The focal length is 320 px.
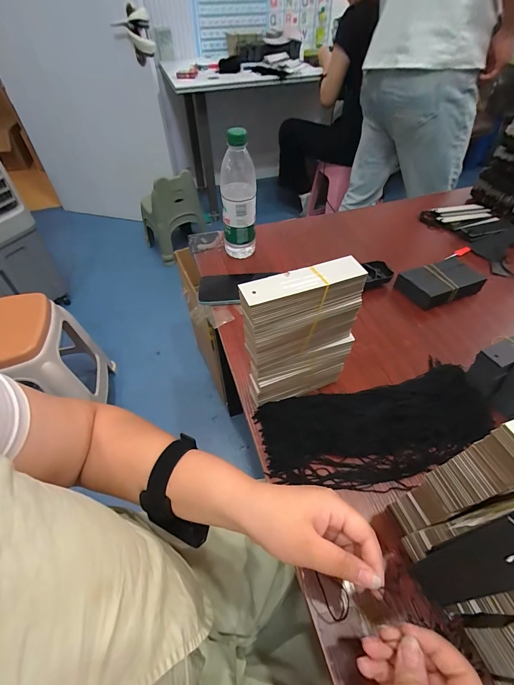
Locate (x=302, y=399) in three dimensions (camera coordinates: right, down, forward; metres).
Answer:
(0.063, 0.079, 0.442)

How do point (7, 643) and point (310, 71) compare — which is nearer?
point (7, 643)

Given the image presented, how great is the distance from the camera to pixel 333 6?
1.73 metres

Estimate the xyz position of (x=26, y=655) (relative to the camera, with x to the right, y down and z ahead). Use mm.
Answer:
(-109, 148, 151)

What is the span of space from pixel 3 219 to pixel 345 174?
1544 millimetres

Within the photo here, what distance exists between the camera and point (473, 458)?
0.23 m

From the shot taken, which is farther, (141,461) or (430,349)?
(430,349)

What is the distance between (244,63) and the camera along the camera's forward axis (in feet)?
4.91

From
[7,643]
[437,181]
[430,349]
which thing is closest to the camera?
[7,643]

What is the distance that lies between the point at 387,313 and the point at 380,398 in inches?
7.40

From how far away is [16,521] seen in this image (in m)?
0.18

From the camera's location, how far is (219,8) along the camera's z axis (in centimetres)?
164.2

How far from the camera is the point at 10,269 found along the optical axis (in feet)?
4.51

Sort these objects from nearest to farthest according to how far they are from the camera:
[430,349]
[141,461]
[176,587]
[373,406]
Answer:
1. [176,587]
2. [141,461]
3. [373,406]
4. [430,349]

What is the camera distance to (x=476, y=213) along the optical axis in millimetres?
755

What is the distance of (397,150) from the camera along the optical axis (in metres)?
1.17

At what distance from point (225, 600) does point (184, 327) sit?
1.09 metres

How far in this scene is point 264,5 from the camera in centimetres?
164.5

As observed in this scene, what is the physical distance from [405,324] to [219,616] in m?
0.51

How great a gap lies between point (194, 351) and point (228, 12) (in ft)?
5.80

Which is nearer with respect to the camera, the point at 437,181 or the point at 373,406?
the point at 373,406

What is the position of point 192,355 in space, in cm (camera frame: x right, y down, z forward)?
(-27.4, 5.4, 135.5)

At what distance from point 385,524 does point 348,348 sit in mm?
203
